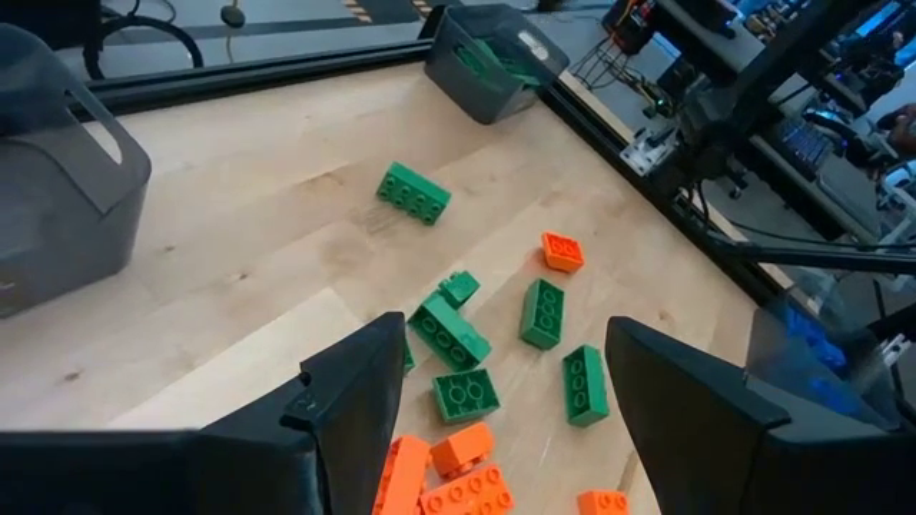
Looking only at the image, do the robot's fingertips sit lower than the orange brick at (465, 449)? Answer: no
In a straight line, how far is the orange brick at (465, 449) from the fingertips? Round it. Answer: ~22 centimeters
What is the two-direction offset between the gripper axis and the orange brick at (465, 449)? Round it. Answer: left: 1 centimeter / down: 17 centimeters
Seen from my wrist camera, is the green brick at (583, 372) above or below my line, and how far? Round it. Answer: down: 18 centimeters
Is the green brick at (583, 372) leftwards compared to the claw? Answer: no
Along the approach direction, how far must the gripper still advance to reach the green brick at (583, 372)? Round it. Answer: ~26 centimeters
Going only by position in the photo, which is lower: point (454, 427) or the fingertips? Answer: point (454, 427)
